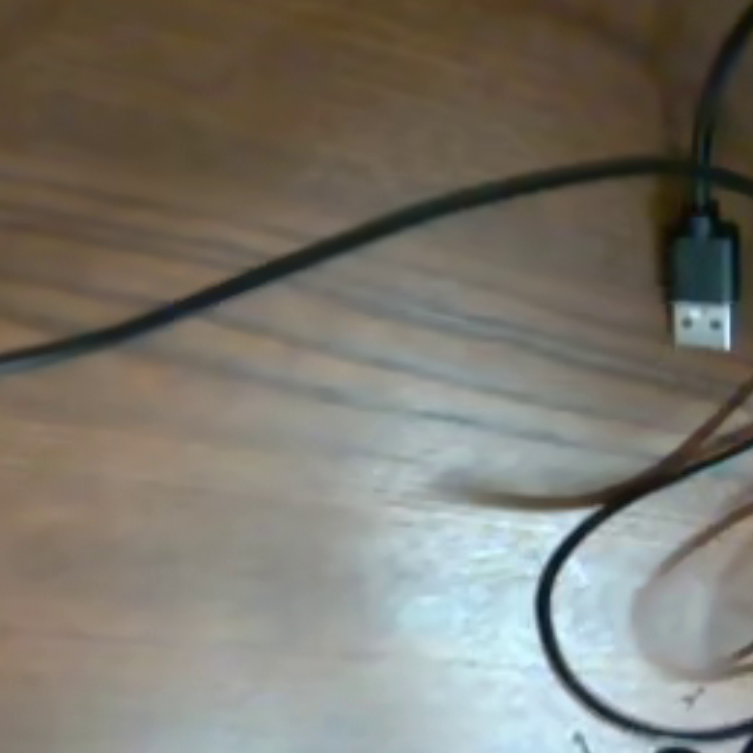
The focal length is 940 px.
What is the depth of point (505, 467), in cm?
22.3
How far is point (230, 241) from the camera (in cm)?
18.0
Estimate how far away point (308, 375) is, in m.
0.198
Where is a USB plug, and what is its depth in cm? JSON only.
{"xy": [699, 276], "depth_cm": 20.3}
